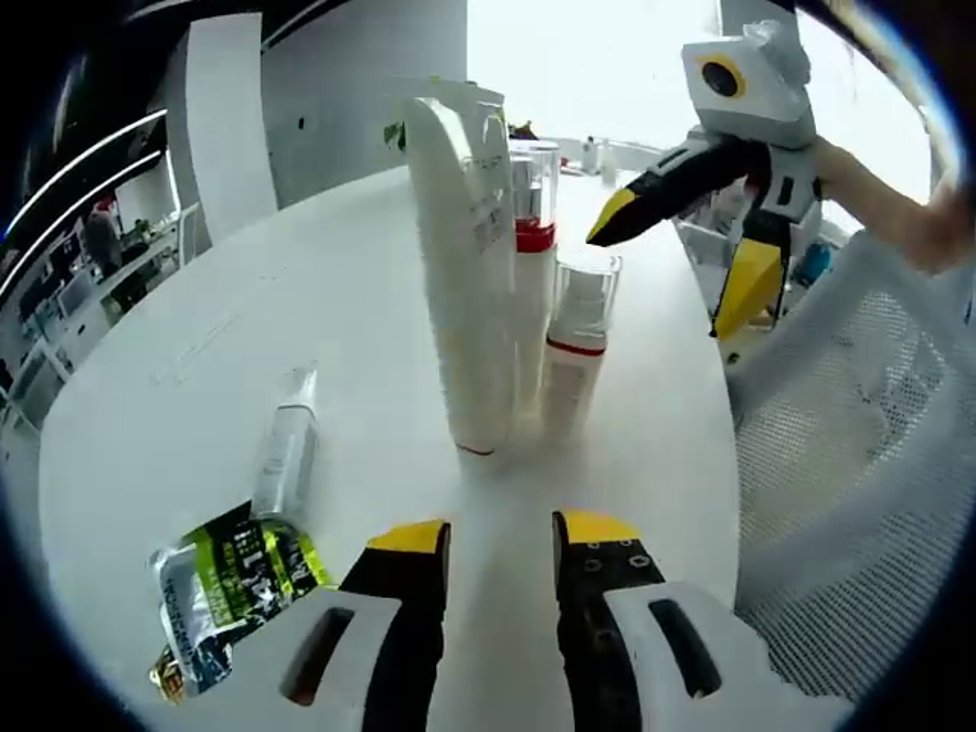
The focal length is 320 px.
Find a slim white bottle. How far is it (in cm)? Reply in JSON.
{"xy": [584, 285], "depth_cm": 12.4}
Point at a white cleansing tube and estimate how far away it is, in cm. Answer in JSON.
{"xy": [459, 168], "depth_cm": 7.1}
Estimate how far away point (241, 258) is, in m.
0.504
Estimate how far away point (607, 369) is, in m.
0.253
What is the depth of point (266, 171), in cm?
185.8
